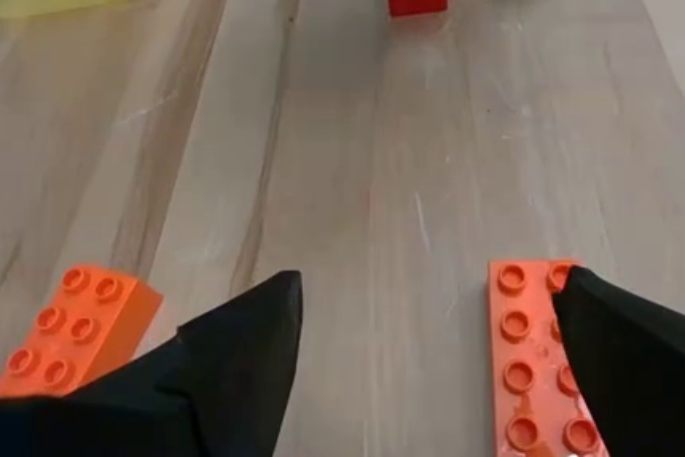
Suppose the arm on whichever side of the frame is closer handles the orange plate at column 550, row 365. Is that the right-side arm? yes
Where would the orange block at column 80, row 327 land, top or bottom, once the image is given a quarter-turn counterclockwise? bottom
